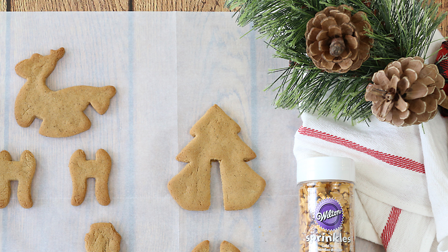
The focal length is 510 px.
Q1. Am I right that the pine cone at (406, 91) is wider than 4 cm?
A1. yes

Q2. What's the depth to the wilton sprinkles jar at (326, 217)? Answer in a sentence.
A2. In camera coordinates, the wilton sprinkles jar at (326, 217) has a depth of 40 cm.

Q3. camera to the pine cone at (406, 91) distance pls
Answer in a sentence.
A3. From the look of it, the pine cone at (406, 91) is 34 cm from the camera.

